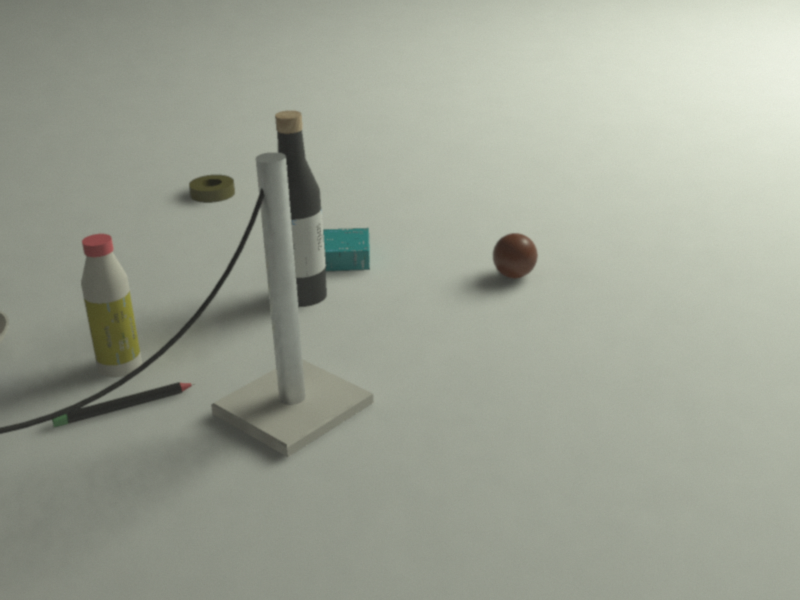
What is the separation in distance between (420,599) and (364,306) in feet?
1.60

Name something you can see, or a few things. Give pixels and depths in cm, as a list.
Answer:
- ball (515,255): 124.3 cm
- bottle (303,211): 117.0 cm

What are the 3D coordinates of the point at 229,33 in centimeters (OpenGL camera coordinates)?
(-41.3, 64.5, -245.9)

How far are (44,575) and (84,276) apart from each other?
0.34 meters

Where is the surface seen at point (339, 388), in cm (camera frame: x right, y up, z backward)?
(-6.2, -9.1, -103.9)

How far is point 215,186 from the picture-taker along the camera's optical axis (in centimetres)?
152.9

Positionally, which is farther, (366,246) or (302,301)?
(366,246)

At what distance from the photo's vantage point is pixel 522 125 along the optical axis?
5.904 ft

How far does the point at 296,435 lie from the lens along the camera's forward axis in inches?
38.16

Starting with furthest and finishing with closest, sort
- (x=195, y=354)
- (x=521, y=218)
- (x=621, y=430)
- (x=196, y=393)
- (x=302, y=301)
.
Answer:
(x=521, y=218), (x=302, y=301), (x=195, y=354), (x=196, y=393), (x=621, y=430)

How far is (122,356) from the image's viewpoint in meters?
1.09

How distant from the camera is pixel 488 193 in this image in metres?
1.53

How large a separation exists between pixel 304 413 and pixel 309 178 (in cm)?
30.2

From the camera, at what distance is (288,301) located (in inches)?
37.85

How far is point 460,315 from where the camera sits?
119.8cm

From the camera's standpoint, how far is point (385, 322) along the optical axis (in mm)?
1188

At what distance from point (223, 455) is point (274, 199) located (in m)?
0.25

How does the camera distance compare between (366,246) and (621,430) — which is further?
(366,246)
